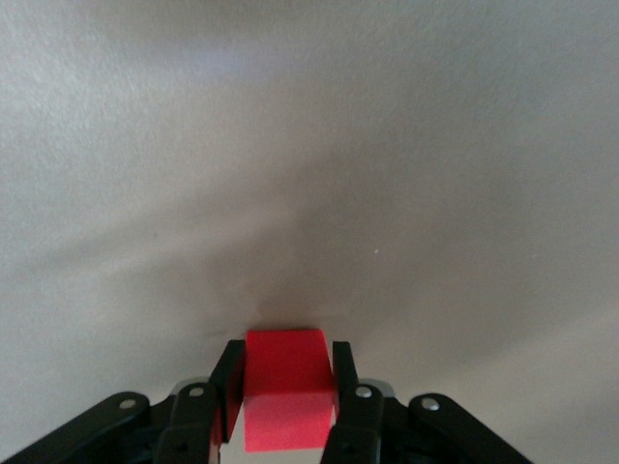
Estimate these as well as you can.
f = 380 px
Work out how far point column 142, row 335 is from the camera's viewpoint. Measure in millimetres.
153
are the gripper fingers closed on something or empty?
They're closed on something, with a block held between them.
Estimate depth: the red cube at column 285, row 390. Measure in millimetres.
139
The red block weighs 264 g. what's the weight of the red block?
The red block weighs 264 g.
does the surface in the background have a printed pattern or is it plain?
It's plain, with just soft shadows and a couple of tiny specks.
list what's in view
A red block, two black gripper fingers with screws, and a plain greyish surface.
